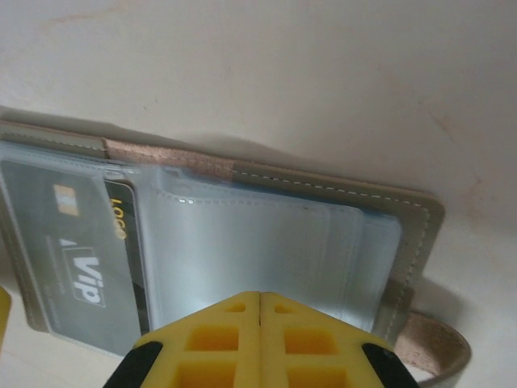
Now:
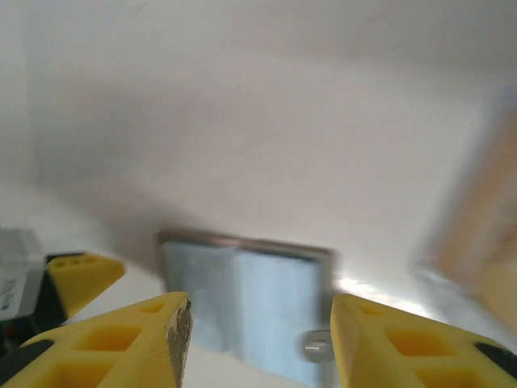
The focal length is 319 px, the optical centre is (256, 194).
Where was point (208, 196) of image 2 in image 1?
[41, 64]
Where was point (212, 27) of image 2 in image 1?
out of view
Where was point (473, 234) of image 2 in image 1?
out of view
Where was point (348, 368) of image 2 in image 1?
on the gripper
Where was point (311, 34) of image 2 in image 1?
out of view
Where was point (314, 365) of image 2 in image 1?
out of view
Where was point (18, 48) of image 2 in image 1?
out of view
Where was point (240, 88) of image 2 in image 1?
out of view
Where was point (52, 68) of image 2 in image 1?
out of view
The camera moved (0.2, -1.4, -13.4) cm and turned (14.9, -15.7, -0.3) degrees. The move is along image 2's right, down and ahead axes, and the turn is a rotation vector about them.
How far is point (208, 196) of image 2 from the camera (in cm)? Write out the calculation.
Same point in image 1: (41, 64)
Lens distortion: small
Corrected for the turn = (41, 64) rotated by (-14.9, 15.7, 0.3) degrees = (160, 163)
Disparity in x = 160 - 208 = -48 px
Pixels from centre = 160 - 256 = -96 px
Depth = (focal length × move right - pixels from centre × move ahead) / disparity = (319 × 0.2 - (-96) × (-13.4)) / (-48) = (63.8 - 1286.4) / (-48) = -1222.6 / (-48) = 25.5 cm
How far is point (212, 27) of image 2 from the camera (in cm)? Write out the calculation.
Same point in image 1: out of view, so can't triangulate
Depth by eye ≈ 22.4 cm
